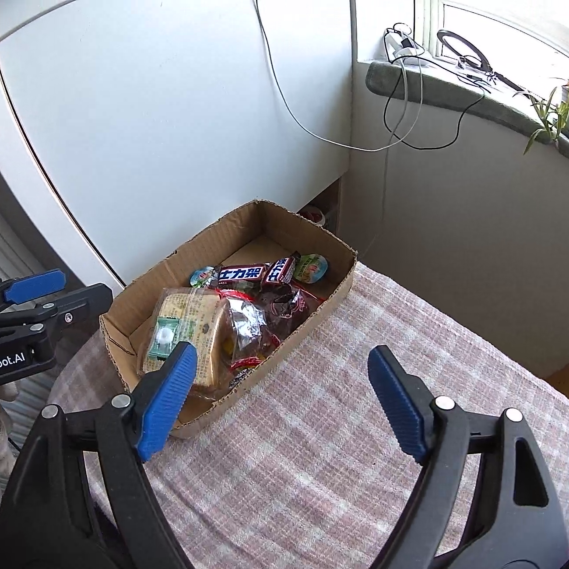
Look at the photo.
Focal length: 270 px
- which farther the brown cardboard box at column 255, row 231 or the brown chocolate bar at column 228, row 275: The brown cardboard box.
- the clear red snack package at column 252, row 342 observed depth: 0.251 metres.
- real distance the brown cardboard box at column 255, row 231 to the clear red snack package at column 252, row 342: 0.180 metres.
